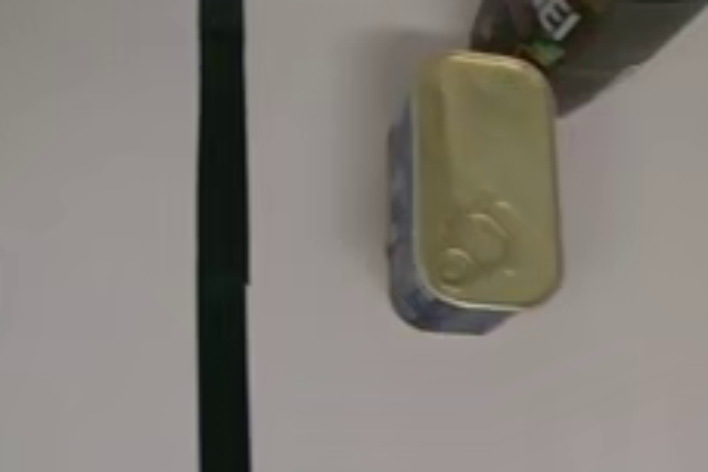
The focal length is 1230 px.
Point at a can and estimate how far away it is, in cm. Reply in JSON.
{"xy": [473, 169], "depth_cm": 45.1}
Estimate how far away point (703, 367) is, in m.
0.502
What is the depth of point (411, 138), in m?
0.453
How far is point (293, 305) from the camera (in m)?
0.453
